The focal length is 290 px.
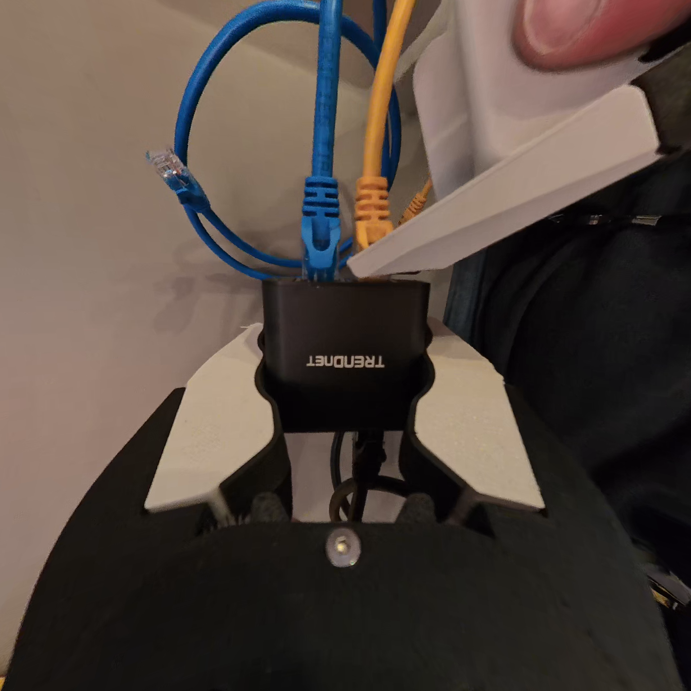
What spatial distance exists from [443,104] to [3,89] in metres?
0.242

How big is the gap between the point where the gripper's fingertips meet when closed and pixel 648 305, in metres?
0.260

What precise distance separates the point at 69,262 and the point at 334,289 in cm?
20.6

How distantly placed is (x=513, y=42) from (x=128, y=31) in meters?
0.238

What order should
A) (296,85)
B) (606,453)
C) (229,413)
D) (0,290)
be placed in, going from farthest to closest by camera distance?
(606,453), (296,85), (0,290), (229,413)

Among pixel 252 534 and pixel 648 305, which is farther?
pixel 648 305

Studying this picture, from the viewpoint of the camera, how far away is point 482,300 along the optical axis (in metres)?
0.340

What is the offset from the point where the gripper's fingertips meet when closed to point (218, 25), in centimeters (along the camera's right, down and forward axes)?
(-8.4, -20.1, 4.8)

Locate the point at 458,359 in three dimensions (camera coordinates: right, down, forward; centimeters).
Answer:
(3.8, 0.5, 9.9)

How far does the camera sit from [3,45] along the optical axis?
159 mm

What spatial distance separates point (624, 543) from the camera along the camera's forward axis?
5.3cm

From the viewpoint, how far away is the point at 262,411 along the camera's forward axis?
0.261ft

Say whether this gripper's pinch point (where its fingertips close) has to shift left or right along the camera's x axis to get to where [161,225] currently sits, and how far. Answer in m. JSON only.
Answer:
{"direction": "left", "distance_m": 0.129}

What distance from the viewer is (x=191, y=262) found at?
0.705 feet

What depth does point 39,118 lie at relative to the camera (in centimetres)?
16.9

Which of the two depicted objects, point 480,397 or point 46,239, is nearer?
point 480,397

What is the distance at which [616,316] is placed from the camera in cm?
24.5

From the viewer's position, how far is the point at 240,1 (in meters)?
0.192

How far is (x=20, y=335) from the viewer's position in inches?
7.37

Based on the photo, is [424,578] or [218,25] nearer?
[424,578]

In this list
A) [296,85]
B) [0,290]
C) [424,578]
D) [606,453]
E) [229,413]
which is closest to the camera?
[424,578]

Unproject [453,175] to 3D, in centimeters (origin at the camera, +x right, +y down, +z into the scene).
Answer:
(3.5, -5.5, 9.3)

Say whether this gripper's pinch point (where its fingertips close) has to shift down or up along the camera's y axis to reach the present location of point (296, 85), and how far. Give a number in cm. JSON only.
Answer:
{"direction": "up", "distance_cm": 18.3}

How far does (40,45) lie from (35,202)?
0.278 feet

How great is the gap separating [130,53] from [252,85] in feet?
0.236

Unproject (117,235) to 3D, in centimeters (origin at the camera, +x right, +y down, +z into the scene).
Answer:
(-15.3, -7.4, 19.5)

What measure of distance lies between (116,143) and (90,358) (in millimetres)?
143
